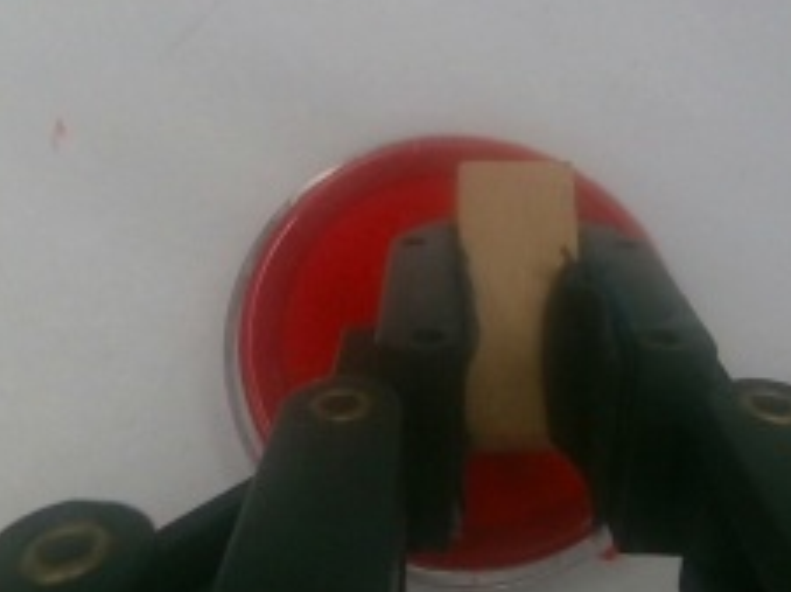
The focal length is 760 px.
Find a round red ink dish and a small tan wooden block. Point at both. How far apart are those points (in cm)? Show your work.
Round red ink dish: pixel (313, 264), depth ≈ 13.1 cm
Small tan wooden block: pixel (516, 194), depth ≈ 9.8 cm
Offset across the image ≈ 3.3 cm
Depth offset = 13.1 − 9.8 = 3.3 cm
Distance = √(offset across the image² + depth offset²) = √(3.3² + 3.3²) = 4.7 cm
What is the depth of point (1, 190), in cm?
14.5
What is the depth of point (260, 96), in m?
0.159
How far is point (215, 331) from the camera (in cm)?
13.9
